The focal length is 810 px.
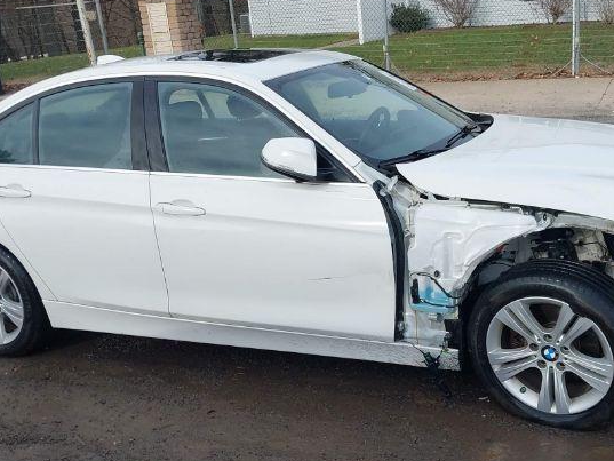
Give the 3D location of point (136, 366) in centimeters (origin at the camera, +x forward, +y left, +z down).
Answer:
(469, 96, 77)

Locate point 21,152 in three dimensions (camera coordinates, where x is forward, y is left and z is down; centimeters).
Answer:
(463, 159, -44)

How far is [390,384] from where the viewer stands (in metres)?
4.16

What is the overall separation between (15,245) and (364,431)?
2195 millimetres

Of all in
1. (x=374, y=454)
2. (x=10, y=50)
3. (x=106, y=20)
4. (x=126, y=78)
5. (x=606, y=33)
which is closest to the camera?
(x=374, y=454)

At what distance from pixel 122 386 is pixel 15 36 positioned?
22.9 metres

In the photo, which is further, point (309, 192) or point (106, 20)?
point (106, 20)

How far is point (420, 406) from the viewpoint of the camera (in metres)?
3.91

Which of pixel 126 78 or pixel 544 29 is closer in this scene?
pixel 126 78

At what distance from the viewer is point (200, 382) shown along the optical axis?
4.41 metres

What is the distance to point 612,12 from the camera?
64.7ft

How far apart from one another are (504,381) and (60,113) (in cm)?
278

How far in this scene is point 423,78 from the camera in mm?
14936

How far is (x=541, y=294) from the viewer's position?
342cm

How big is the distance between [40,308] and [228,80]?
1.74 meters

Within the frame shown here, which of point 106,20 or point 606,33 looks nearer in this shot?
point 606,33

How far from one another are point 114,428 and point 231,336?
27.8 inches

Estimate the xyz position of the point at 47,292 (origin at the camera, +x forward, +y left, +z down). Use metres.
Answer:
(4.60, 1.43, 0.34)

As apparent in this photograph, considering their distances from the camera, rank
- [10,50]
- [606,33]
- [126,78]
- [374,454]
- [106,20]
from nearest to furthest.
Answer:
[374,454]
[126,78]
[606,33]
[10,50]
[106,20]

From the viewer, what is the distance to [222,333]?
4.20m

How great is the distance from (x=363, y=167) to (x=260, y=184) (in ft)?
1.66

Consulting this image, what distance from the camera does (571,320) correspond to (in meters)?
3.41

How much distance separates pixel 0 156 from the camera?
4.70 meters
